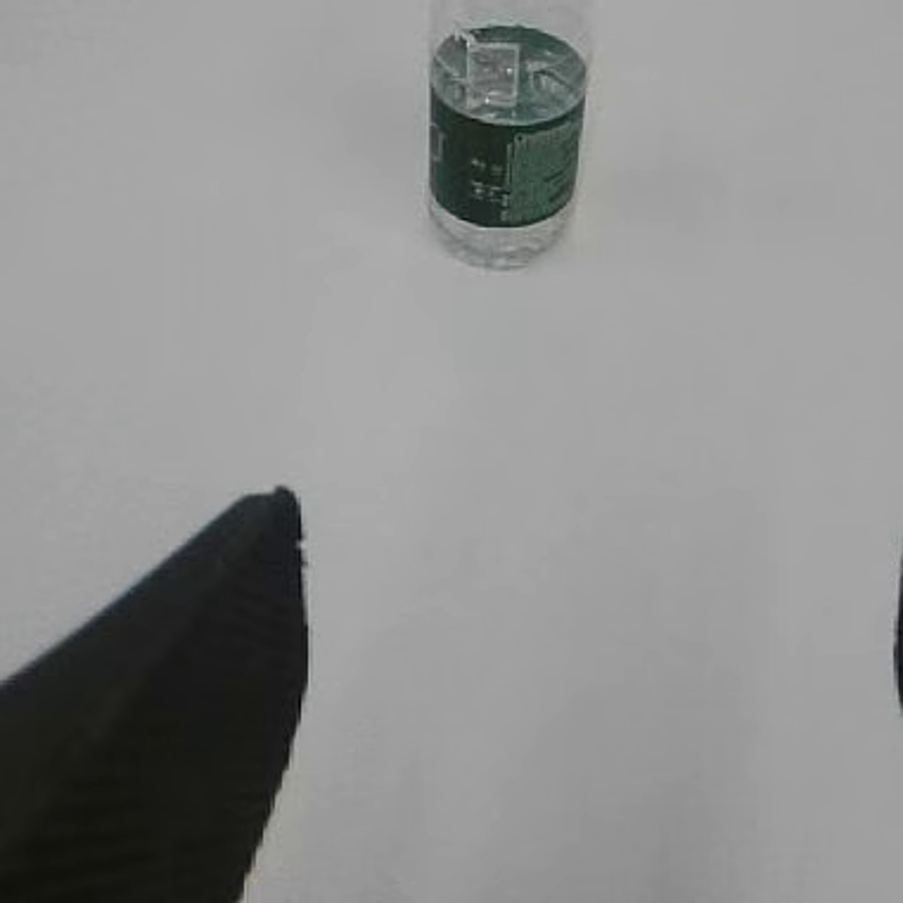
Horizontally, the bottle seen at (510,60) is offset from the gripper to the left.
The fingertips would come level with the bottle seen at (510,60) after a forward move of 30 centimetres.
